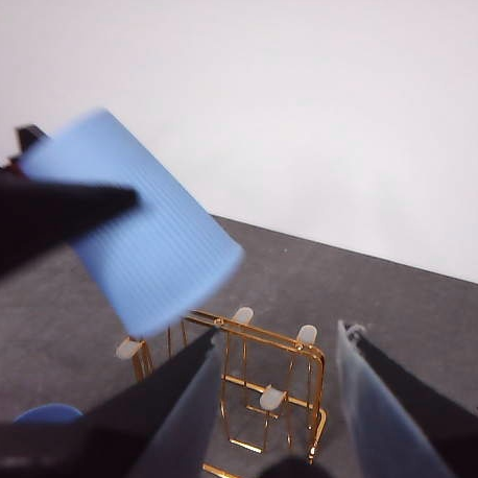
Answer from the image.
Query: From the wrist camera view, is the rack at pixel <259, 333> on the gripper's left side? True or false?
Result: true
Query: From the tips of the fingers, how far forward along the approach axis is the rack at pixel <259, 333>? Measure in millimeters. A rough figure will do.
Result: 300
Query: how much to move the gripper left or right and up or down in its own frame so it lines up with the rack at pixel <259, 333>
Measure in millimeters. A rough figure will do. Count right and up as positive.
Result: (-28, -184)
